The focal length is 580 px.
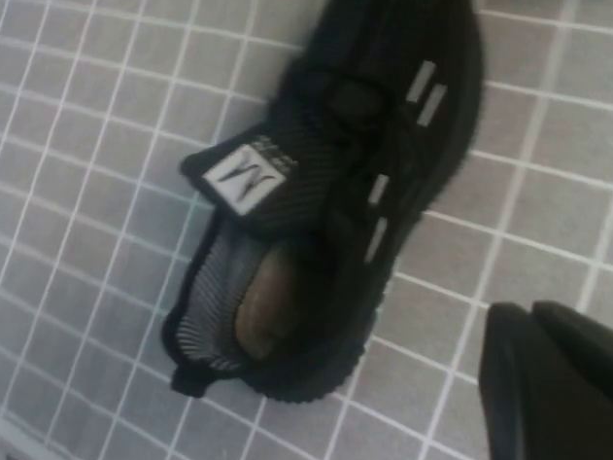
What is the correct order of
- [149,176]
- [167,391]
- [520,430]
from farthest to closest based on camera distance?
[149,176] > [167,391] > [520,430]

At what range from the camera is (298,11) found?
38.8 cm

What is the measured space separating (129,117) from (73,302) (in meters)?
0.140

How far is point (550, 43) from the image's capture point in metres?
0.322

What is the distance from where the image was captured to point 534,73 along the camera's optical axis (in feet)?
1.059

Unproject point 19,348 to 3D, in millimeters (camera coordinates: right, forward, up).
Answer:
(-212, 433, -88)

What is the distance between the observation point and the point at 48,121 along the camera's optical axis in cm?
46.0

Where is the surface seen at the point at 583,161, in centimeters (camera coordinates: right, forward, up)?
(14.3, 30.6, 3.5)

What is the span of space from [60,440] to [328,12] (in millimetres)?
340

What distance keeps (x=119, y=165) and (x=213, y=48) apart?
0.355 ft

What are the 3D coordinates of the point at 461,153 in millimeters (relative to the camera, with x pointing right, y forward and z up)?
(83, 316, 41)

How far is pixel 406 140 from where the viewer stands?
0.307 m

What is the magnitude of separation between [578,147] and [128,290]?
0.293 meters

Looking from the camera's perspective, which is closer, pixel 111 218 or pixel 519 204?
pixel 519 204

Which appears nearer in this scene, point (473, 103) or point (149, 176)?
point (473, 103)

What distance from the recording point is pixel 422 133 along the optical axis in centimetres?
30.6

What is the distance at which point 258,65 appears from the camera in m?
0.393

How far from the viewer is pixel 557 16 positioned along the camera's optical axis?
0.323 meters

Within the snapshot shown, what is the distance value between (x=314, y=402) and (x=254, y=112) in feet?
0.620

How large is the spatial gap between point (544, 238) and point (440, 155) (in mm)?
70

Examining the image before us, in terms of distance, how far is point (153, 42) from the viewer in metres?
0.431

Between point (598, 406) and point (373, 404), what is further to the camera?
point (373, 404)

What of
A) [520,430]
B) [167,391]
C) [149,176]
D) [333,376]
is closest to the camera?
[520,430]
